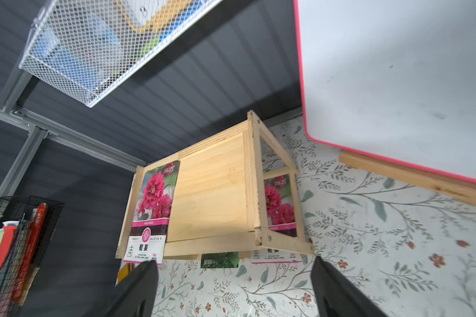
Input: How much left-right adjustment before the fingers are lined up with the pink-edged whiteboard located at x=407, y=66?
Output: 21.4 cm to the right
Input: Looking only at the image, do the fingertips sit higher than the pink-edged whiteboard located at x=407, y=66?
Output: no
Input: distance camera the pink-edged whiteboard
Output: roughly 23.6 cm
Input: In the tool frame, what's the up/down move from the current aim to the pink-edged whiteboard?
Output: 8.5 cm up
